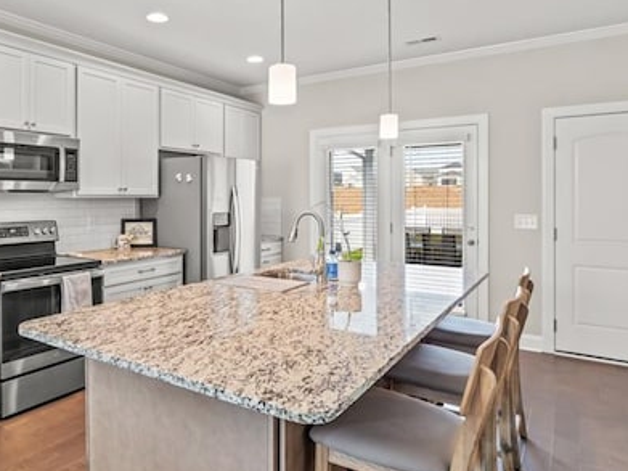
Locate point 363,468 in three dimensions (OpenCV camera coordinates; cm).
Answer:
(14, 71, 164)

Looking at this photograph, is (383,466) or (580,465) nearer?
(383,466)

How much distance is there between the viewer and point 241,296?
7.78ft

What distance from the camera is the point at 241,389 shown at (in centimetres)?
126

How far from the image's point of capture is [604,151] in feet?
14.6

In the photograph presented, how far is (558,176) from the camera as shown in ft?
15.0

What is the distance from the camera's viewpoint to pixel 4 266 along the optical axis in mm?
3129

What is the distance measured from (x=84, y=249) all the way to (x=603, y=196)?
427 cm

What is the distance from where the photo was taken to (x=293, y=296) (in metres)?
2.40

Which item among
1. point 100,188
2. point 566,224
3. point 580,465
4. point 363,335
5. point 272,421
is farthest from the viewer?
point 566,224

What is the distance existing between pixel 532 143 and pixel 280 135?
8.32 ft

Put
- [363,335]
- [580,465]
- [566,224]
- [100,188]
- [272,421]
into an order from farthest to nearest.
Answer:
1. [566,224]
2. [100,188]
3. [580,465]
4. [363,335]
5. [272,421]

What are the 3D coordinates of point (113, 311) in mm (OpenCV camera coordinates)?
(-807, 303, 1964)

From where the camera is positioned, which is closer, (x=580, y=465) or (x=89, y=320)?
(x=89, y=320)

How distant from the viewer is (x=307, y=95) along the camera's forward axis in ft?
18.3

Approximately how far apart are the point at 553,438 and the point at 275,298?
73.9 inches

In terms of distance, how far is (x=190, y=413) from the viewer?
1.65m

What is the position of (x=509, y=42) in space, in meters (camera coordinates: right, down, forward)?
(1.66, -1.68, 4.62)

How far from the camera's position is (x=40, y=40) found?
11.5ft

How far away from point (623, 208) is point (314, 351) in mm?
3756

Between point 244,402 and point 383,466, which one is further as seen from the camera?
point 383,466

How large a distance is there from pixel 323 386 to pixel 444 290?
57.7 inches

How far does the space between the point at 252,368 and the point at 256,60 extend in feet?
13.1
